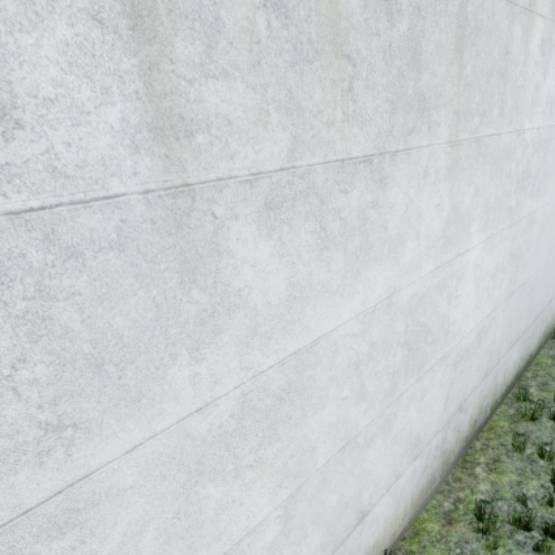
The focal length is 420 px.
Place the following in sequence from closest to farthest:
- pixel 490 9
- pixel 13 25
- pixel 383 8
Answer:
pixel 13 25
pixel 383 8
pixel 490 9

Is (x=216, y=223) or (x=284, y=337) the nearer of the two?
(x=216, y=223)

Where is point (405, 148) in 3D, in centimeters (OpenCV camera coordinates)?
(118, -116, 390)

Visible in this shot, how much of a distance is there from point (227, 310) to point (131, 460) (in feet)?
3.44

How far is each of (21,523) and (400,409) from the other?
3.95 meters

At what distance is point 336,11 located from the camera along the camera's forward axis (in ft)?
9.79

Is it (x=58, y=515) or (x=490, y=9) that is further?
(x=490, y=9)

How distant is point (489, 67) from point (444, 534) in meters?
6.17

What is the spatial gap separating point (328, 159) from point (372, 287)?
1326 millimetres

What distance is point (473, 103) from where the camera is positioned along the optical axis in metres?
4.75

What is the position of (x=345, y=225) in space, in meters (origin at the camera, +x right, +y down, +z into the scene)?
(0.56, -0.41, 3.45)

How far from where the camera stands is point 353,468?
425 centimetres

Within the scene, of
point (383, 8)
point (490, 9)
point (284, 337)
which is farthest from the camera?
point (490, 9)

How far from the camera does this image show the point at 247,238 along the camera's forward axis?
273 cm

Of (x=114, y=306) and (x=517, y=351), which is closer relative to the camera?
(x=114, y=306)

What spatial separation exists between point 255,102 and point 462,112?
118 inches

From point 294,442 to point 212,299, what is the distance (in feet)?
5.29

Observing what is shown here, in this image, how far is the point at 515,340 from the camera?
8.09 metres

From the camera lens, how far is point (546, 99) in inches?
259

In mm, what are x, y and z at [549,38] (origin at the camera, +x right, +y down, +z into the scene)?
(3892, -3373, 6138)

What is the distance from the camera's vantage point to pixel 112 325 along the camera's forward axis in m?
2.18

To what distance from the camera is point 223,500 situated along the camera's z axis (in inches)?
116

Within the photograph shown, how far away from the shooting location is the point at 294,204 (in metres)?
2.99
